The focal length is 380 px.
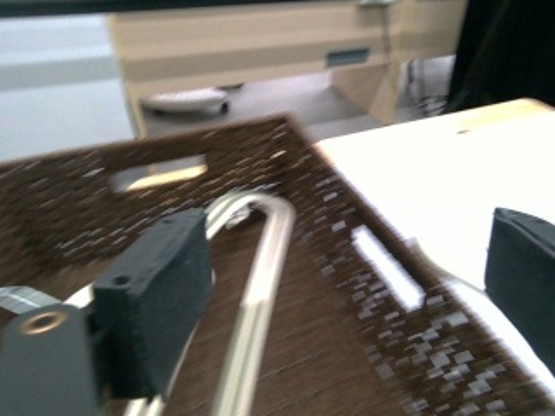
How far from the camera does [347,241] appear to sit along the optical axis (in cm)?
29.9

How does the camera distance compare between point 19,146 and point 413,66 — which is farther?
point 413,66

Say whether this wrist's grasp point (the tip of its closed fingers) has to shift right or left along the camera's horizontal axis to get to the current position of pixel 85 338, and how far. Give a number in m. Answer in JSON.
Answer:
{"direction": "left", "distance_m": 0.049}

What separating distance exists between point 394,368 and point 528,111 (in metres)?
0.656

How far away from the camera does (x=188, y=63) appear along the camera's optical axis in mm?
1384

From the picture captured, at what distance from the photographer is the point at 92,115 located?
1.322m

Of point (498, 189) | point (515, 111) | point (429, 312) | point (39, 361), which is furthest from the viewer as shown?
point (515, 111)

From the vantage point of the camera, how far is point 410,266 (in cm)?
22.3

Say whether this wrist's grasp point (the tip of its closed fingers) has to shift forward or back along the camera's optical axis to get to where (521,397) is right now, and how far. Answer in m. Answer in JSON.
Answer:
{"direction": "forward", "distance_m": 0.049}

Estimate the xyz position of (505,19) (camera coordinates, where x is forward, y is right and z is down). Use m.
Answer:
(1.330, 0.852, -0.705)

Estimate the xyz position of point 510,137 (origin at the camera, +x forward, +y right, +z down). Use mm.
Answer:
(576, 377, -114)

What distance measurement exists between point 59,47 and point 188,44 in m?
0.390

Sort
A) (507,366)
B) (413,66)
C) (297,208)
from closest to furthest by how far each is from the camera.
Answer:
1. (507,366)
2. (297,208)
3. (413,66)

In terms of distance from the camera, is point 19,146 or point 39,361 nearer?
point 39,361

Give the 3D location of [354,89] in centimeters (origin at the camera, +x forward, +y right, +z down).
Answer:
(205.0, 42.8, -65.6)

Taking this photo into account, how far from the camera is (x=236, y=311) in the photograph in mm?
329

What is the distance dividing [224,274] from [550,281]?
31.2 centimetres

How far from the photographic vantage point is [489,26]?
136.6 centimetres

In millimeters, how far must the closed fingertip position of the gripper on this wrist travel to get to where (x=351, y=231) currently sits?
183

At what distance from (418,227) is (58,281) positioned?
14.43 inches

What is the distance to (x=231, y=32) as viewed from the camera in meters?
1.371

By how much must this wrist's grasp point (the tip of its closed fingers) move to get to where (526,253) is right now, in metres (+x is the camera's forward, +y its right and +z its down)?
(-0.036, 0.034, 0.002)

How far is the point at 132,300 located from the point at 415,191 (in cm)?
45.3

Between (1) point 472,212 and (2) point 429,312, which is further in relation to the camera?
(1) point 472,212

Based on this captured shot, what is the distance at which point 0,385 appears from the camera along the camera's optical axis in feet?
0.172

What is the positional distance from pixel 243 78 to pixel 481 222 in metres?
1.251

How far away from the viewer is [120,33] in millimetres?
1252
